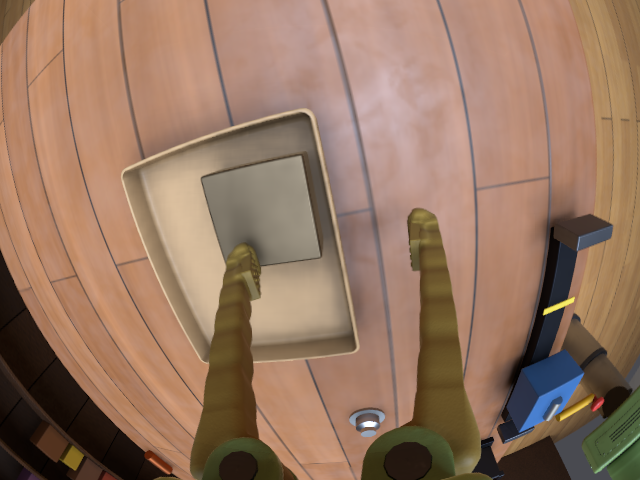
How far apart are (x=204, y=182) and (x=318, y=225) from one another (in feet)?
0.27

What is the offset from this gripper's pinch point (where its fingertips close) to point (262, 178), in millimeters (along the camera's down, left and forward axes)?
(-40, 43, -10)

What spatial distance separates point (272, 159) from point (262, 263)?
7.1cm

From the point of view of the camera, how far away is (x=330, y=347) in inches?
9.31

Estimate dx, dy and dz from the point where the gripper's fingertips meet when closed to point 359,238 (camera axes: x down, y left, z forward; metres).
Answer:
(-0.003, -0.024, 0.045)

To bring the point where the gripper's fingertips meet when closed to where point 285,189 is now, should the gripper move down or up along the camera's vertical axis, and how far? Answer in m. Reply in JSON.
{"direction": "up", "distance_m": 0.033}

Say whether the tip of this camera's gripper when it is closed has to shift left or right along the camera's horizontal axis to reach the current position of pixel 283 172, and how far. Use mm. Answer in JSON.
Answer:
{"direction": "left", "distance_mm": 29}

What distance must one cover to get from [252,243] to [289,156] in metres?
0.06

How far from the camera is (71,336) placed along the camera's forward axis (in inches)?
11.78

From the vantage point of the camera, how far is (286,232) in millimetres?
176

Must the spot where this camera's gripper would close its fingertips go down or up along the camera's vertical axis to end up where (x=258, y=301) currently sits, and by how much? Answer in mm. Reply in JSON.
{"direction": "down", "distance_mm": 54}

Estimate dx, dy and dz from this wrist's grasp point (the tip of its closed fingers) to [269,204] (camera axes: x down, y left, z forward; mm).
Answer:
(-24, 39, -4)

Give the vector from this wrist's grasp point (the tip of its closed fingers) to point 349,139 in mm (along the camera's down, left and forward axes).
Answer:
(-75, -14, 17)

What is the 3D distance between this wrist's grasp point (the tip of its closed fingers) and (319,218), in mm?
35

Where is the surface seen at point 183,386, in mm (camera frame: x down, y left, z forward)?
(202, 188, 307)

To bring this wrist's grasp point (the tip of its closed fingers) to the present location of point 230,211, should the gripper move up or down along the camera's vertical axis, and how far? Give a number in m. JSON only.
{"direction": "up", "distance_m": 0.020}

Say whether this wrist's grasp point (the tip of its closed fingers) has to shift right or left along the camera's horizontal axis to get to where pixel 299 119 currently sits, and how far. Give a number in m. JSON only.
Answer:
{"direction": "left", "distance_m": 0.022}

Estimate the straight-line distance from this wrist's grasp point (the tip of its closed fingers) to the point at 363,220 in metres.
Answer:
0.05

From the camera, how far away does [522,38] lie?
144mm

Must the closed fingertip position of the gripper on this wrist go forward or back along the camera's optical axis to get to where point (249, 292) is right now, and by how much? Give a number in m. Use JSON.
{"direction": "back", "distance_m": 0.031}
